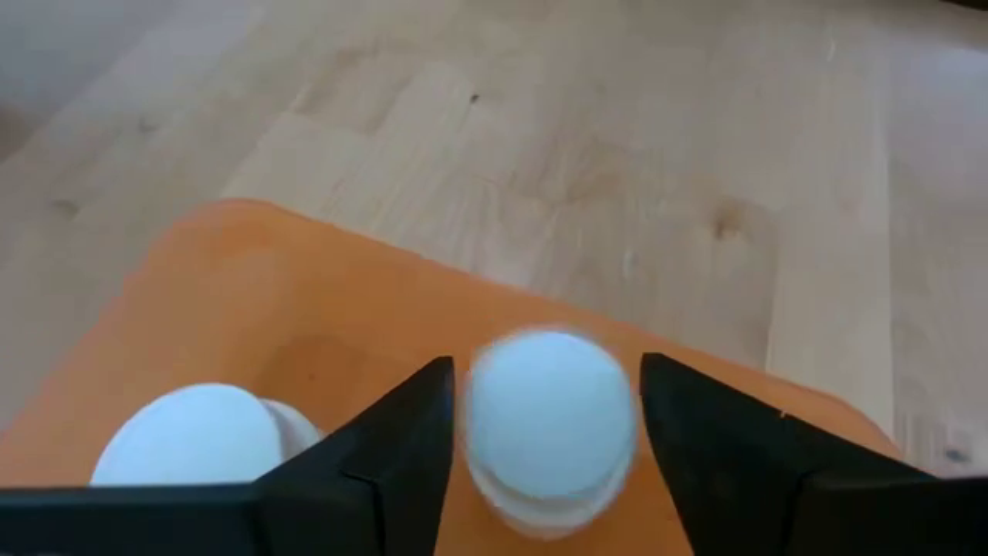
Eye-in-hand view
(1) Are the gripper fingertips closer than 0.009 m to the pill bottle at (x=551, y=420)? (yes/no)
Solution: no
